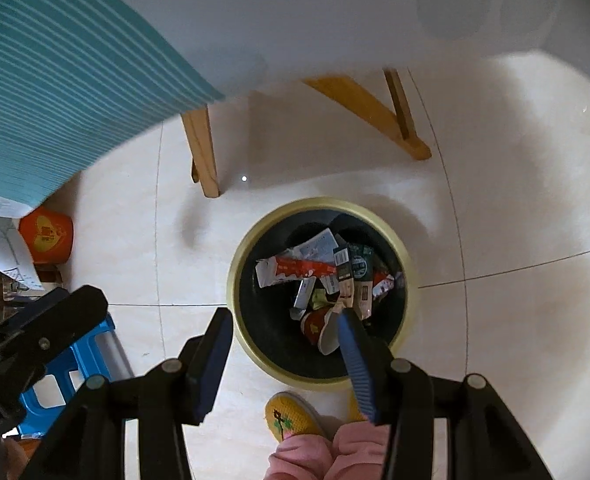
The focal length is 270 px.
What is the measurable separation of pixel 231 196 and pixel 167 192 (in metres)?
0.232

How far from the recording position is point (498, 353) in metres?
0.418

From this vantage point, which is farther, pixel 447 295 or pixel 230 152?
pixel 230 152

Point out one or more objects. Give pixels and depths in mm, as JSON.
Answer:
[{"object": "cup", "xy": [317, 328], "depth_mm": 429}, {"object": "bin", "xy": [240, 258], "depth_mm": 348}]

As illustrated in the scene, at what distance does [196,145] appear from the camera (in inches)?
14.98

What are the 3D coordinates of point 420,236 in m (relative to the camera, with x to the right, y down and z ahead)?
(0.256, -0.008, 0.507)

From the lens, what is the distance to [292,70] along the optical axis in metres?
0.079

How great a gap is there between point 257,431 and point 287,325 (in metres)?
0.374

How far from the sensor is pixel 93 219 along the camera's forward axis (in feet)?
2.794

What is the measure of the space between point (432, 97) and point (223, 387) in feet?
2.939

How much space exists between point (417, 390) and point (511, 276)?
22.10 inches

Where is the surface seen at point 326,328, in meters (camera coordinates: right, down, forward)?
(0.050, 0.139, 0.407)

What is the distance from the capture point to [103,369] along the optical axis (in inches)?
24.70

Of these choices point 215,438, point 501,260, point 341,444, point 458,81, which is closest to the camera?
point 341,444

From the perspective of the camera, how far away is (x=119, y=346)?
0.736 m

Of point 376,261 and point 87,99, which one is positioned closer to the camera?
point 87,99

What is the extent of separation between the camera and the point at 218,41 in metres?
0.062

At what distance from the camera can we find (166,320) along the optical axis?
0.677 metres
